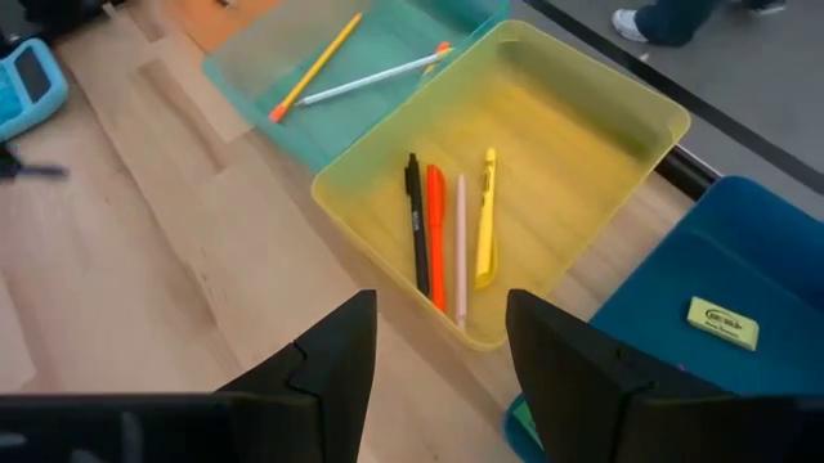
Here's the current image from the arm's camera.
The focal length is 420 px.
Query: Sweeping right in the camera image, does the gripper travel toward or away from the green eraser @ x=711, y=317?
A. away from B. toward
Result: B
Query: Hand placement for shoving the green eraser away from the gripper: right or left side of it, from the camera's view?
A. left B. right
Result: A
